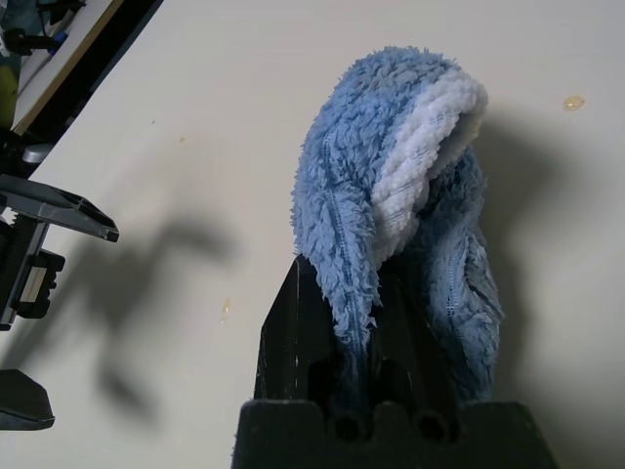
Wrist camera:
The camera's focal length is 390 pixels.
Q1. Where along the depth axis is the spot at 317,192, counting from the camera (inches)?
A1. approx. 4 in

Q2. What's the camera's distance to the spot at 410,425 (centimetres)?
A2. approx. 6 cm

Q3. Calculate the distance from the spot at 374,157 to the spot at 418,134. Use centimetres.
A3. approx. 1 cm

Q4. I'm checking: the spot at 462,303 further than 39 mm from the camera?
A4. yes

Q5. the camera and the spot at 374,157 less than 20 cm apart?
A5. yes

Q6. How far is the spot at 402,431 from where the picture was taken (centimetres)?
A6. approx. 6 cm

